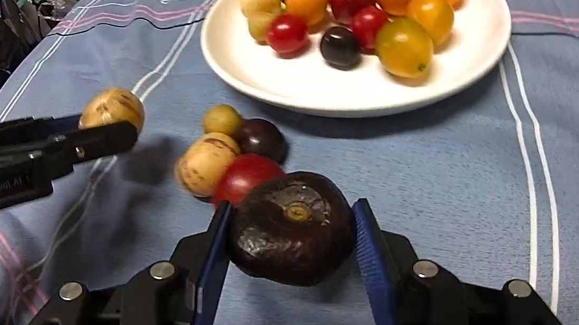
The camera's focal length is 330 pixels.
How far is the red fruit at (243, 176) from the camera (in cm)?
16.7
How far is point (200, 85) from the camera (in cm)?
26.6
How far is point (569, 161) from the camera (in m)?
0.14
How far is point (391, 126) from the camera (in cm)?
19.3
